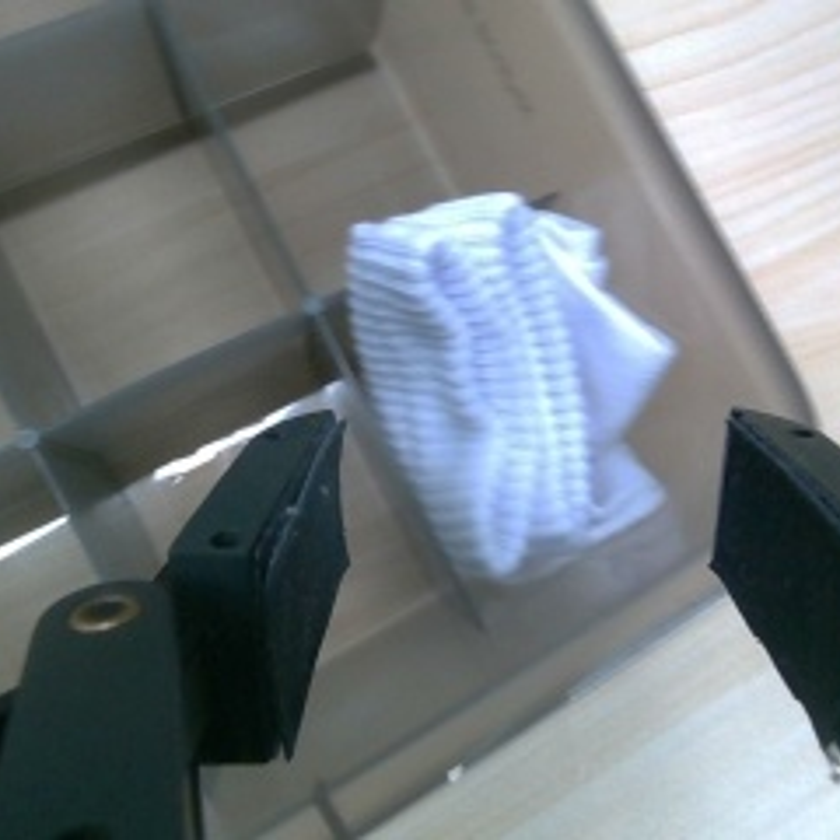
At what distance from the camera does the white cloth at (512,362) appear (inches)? Roughly 5 inches.
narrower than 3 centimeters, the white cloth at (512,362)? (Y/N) N.
